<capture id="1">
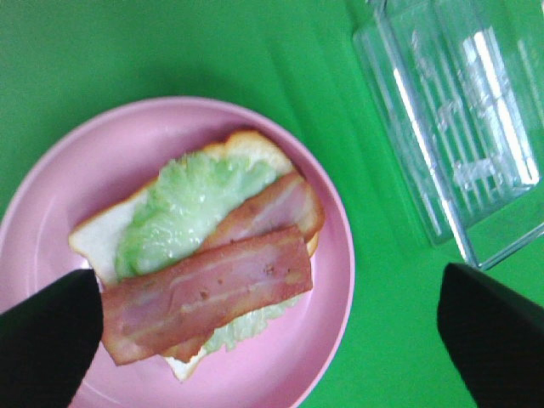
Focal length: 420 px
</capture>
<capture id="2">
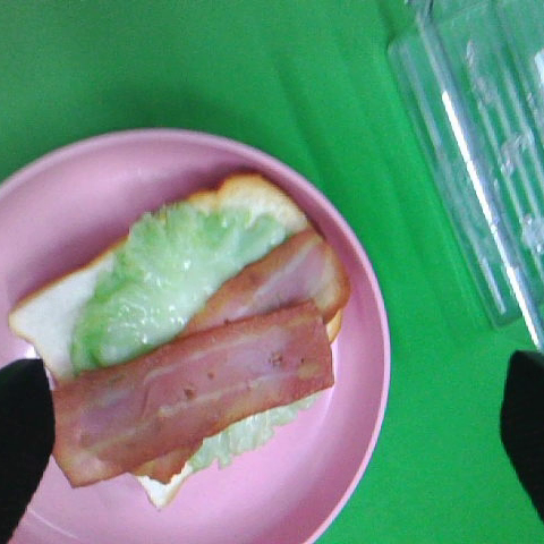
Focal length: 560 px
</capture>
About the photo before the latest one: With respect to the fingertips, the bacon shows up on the left side of the frame.
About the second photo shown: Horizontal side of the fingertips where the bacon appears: left
